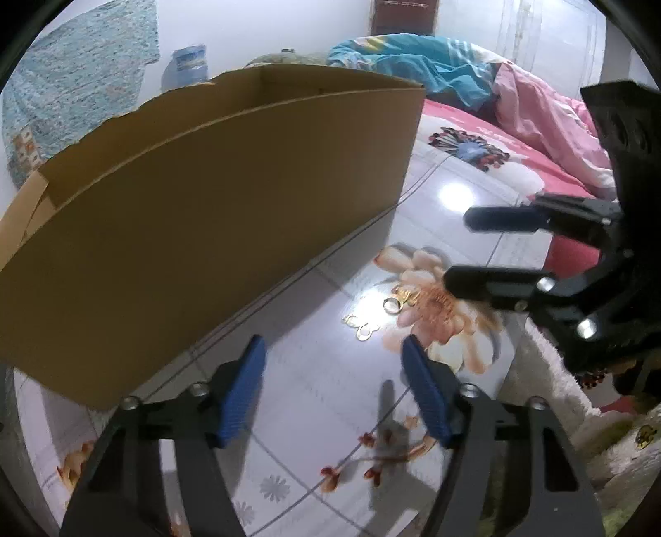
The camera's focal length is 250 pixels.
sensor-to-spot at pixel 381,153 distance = 0.14 meters
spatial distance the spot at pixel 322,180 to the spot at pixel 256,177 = 0.04 meters
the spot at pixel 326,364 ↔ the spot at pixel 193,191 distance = 0.10 meters
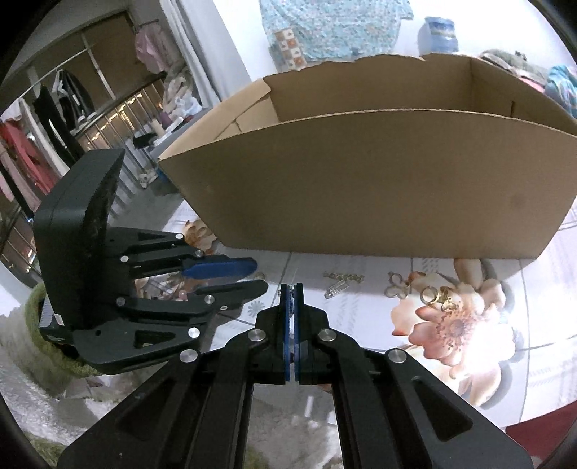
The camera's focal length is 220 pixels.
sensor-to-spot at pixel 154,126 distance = 1.20 meters
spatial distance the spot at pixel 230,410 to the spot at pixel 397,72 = 0.29 meters
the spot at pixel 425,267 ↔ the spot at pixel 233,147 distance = 0.14 meters
